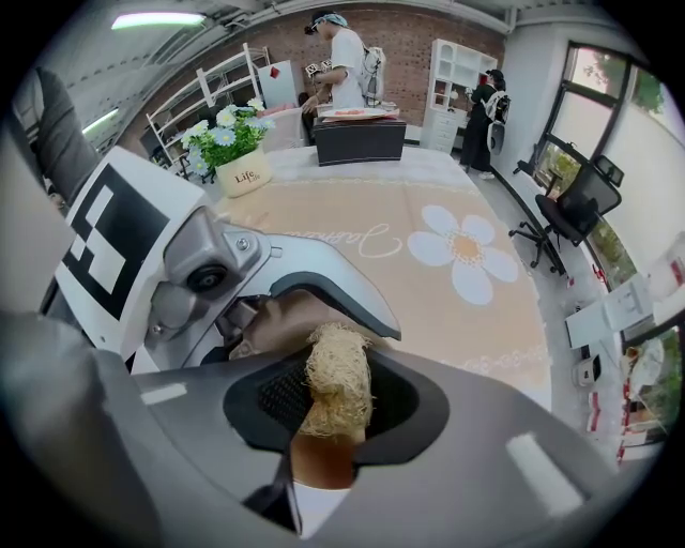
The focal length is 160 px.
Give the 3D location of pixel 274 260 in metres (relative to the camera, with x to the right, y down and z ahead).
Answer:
(-0.040, -0.004, 0.092)

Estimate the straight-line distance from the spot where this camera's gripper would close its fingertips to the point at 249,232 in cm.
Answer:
9.0

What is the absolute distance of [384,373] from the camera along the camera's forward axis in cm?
8.5

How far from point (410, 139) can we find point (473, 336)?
11.578 feet

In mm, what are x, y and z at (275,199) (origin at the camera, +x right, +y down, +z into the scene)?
(-129, -133, 291)

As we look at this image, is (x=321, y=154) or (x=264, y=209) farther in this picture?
(x=321, y=154)

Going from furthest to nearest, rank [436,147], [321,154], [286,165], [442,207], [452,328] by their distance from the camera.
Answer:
[436,147] > [286,165] > [321,154] > [442,207] > [452,328]

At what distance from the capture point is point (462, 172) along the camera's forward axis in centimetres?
32.3

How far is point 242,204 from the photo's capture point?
0.968 feet

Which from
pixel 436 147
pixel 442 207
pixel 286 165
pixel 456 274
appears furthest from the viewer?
pixel 436 147

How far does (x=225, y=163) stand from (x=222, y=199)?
10.1 centimetres

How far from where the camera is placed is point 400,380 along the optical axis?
0.274 ft

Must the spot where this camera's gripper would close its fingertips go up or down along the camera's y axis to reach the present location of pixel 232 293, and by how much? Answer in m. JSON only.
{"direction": "up", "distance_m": 0.037}

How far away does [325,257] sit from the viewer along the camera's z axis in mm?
100

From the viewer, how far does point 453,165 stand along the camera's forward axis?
0.344 meters

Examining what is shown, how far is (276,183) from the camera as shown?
32.7 cm

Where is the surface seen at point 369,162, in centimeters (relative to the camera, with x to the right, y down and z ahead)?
(7.0, -25.7, 35.1)

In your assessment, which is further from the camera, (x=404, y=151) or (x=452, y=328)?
(x=404, y=151)

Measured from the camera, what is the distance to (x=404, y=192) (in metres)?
0.276

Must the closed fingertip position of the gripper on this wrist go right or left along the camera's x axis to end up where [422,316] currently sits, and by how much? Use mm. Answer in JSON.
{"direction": "right", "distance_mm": 93}

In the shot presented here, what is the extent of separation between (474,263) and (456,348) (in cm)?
12.0

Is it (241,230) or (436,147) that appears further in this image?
(436,147)

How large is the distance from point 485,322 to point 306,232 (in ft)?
0.858

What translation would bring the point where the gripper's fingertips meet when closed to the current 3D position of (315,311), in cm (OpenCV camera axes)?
(-2.1, -0.5, 6.3)

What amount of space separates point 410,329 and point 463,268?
0.115m

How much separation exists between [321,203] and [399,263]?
0.553 ft

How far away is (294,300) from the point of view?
0.179 metres
